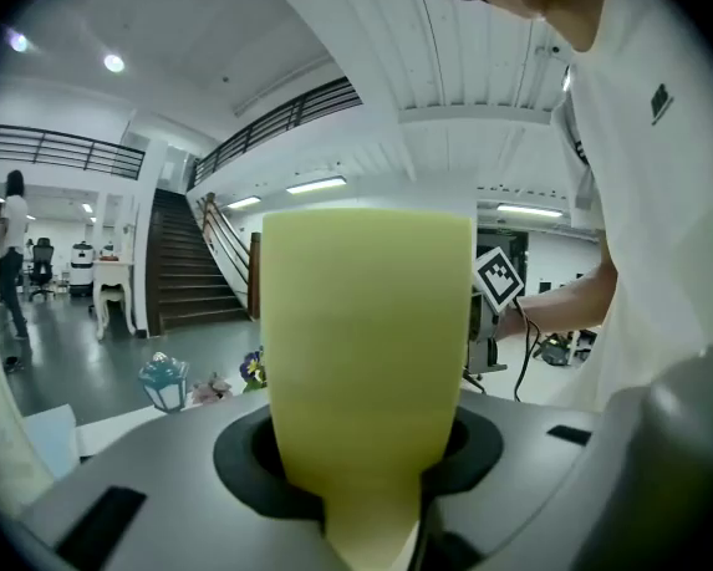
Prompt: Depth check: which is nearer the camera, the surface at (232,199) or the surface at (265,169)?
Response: surface at (265,169)

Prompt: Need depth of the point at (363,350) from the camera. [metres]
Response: 0.06

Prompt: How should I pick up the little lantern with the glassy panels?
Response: Grip it gently around its body and keep it upright, since the panels may be fragile.

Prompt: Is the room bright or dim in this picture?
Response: Bright, lit by ceiling lights.

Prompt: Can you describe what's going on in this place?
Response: This is a wide fisheye view of a large, white indoor space with a dark staircase, upstairs railings and a shiny floor. A pale yellow piece fills the middle of the foreground, with a small lantern and some flowers behind it. A person in a white top stands close by on the right, and another person stands far off on the left.

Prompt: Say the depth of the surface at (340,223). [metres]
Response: 0.06

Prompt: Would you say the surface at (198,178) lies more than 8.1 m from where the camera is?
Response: nope

